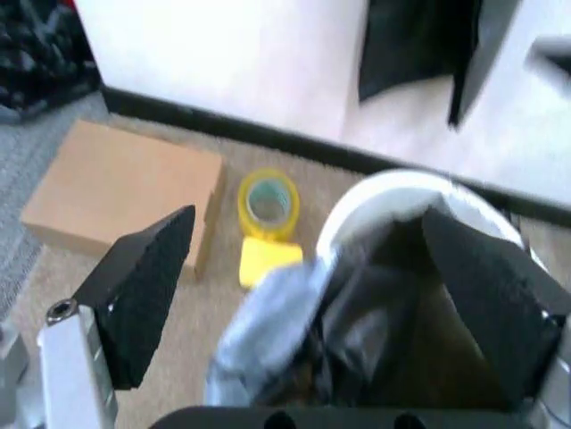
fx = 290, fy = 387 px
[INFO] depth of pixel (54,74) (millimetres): 629
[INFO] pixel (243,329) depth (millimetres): 225
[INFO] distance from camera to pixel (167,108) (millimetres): 631
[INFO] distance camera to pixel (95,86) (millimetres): 666
